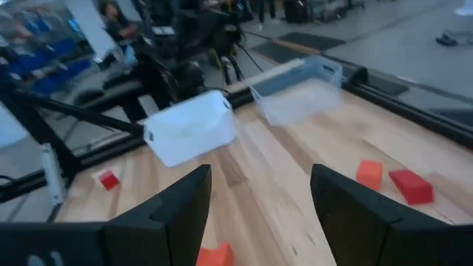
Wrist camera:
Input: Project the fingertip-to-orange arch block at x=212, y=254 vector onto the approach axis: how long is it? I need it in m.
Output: 0.148 metres
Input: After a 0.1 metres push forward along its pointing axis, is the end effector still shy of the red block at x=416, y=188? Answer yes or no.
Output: yes
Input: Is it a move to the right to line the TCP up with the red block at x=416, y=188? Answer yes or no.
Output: yes
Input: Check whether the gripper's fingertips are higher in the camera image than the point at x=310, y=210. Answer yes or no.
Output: yes
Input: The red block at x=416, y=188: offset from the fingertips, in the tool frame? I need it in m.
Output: 0.222 metres right; 0.119 metres down; 0.171 metres forward
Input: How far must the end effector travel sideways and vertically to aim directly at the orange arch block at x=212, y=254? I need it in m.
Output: 0.047 metres left; 0.207 metres down
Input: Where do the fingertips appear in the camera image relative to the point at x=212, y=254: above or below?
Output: above
